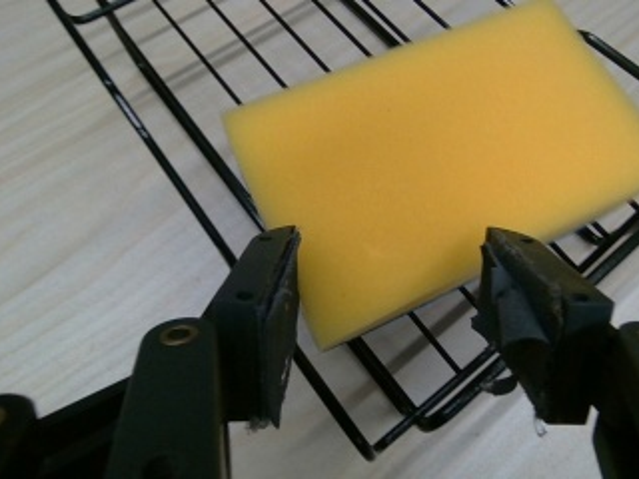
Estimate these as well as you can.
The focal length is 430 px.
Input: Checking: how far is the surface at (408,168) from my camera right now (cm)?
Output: About 12.7cm.
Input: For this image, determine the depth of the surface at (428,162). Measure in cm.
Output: About 12.7cm.
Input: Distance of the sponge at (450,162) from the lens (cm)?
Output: About 12.6cm.
